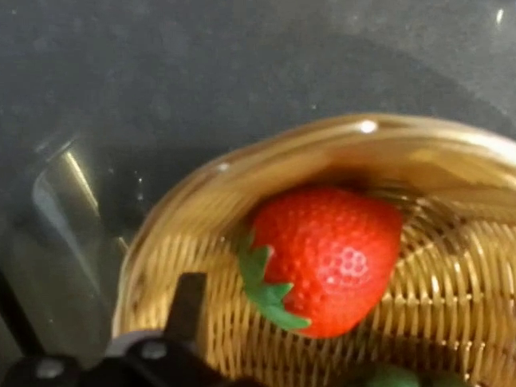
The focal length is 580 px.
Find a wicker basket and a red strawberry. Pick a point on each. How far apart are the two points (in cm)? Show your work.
Wicker basket: pixel (512, 220), depth: about 16.9 cm
Red strawberry: pixel (317, 256), depth: about 16.4 cm
Difference across the image: about 5.8 cm
Depth difference = 16.9 - 16.4 = 0.5 cm
Distance = sqrt(difference across the image^2 + depth difference^2) = sqrt(5.8^2 + 0.5^2) = 5.8 cm
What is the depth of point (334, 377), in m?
0.210
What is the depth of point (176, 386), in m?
0.104
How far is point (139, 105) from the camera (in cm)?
19.7
